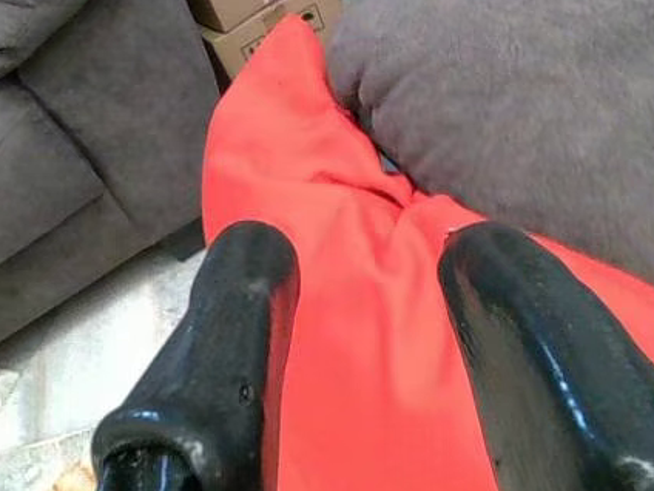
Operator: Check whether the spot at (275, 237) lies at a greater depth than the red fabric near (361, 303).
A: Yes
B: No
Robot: B
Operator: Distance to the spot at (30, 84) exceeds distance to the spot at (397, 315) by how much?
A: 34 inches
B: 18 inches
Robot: B
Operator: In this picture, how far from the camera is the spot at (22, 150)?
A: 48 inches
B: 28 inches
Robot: B
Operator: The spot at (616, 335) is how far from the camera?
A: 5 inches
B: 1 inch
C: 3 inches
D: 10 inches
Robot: C
